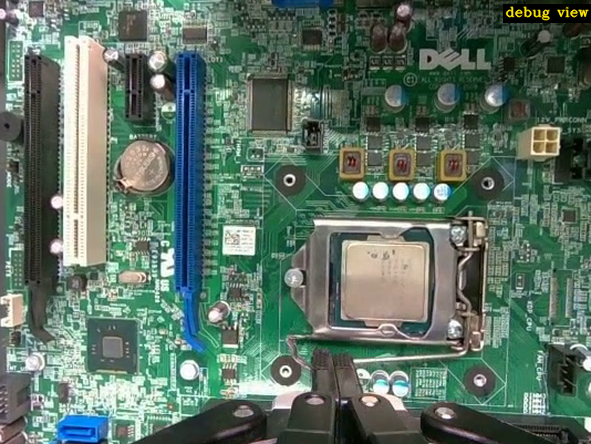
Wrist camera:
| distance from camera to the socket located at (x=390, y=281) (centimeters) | 16 |
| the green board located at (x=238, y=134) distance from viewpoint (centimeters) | 18 |
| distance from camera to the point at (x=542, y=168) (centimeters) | 16 |
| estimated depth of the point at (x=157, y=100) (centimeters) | 18 |
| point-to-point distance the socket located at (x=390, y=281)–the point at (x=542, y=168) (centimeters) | 7 |
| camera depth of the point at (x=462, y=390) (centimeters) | 17 |
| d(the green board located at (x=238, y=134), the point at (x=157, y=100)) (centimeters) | 4 |
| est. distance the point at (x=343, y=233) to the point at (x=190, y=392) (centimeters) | 9 |
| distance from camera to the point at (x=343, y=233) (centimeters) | 17 |
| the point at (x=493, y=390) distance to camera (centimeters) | 16 |
